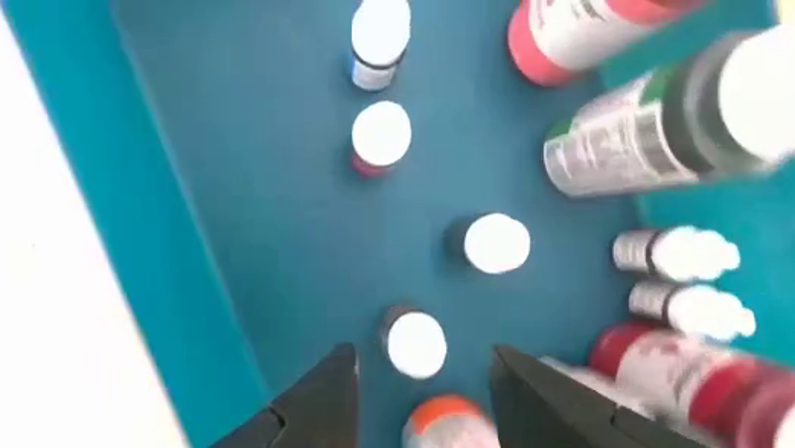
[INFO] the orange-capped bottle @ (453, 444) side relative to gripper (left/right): Right.
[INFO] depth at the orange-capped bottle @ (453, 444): 14.9 centimeters.
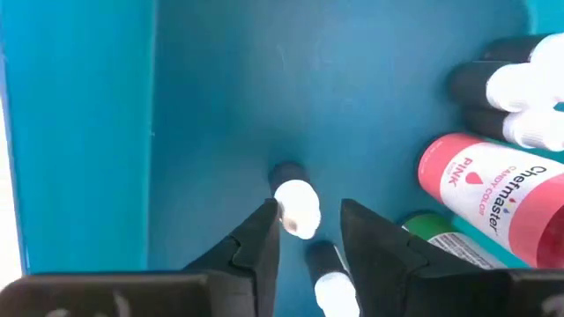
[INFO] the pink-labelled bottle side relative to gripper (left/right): Right.
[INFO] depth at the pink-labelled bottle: 10.2 centimeters.
